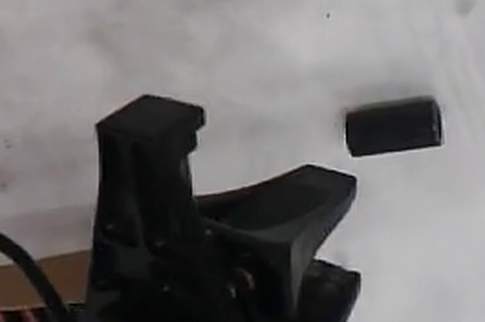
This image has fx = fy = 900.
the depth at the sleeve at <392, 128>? 33.9cm.
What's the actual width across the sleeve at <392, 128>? 1.8cm.
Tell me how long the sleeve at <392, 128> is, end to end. 3.6cm.
